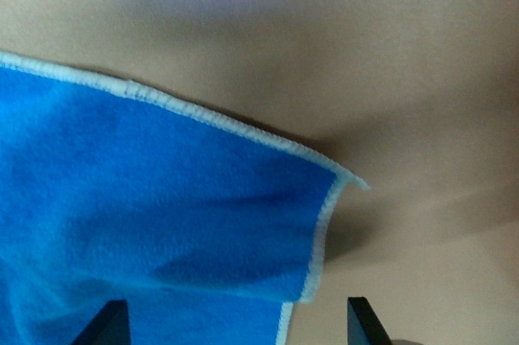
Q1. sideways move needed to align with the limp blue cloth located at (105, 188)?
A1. left: 0.061 meters

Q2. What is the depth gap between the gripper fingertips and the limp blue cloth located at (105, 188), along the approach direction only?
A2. 0.009 meters

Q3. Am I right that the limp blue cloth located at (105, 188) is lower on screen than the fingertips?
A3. no

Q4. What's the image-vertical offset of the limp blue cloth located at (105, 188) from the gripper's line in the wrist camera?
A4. up: 0.050 meters

